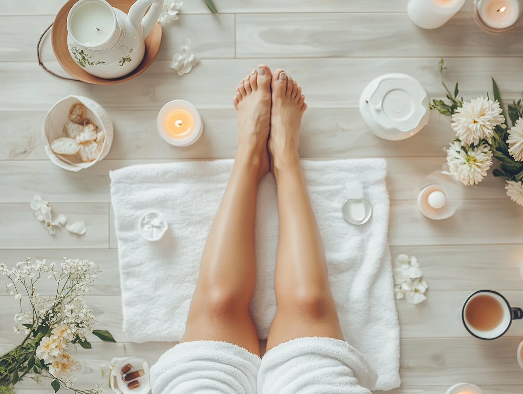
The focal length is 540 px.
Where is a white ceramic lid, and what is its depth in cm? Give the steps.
Location: (398, 103)
Edges: (386, 76), (410, 130)
Size in the image = √((410 - 386)² + (130 - 76)²) = 59 px
True size ≈ 11.1 cm
Distance = focal length × true size / size in the image = 540 × 11.1 / 59 = 101.6 cm
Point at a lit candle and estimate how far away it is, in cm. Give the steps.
Location: (180, 123)
Edges: (167, 103), (192, 143)
Size in the image = √((192 - 167)² + (143 - 103)²) = 47 px
True size ≈ 9.2 cm
Distance = focal length × true size / size in the image = 540 × 9.2 / 47 = 105.7 cm
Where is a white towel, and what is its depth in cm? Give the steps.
Location: (191, 226)
Edges: (116, 228), (390, 272)
Size in the image = √((390 - 116)² + (272 - 228)²) = 278 px
True size ≈ 54.0 cm
Distance = focal length × true size / size in the image = 540 × 54.0 / 278 = 104.9 cm
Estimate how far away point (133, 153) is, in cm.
107.7
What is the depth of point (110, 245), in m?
1.074
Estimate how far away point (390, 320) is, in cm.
103.7
